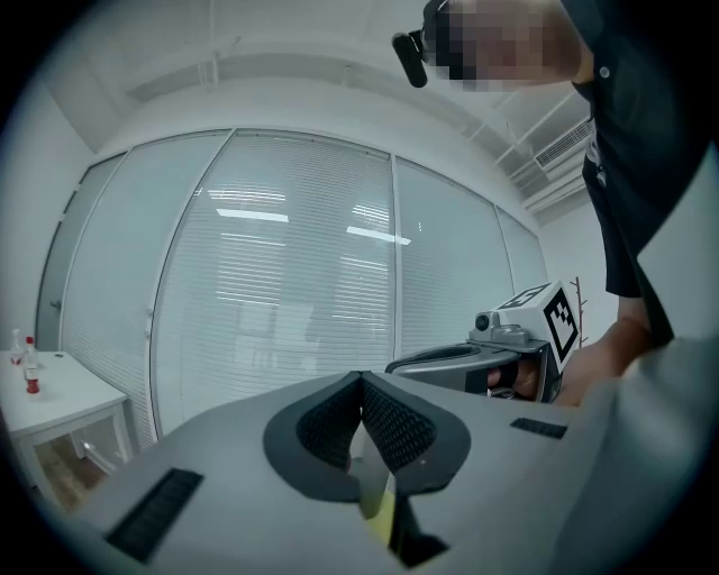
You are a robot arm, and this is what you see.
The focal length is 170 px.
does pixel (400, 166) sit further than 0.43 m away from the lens Yes.
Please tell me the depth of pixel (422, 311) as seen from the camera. 0.81 m.
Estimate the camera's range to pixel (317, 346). 0.65 m.
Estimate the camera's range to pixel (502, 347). 0.12 m.
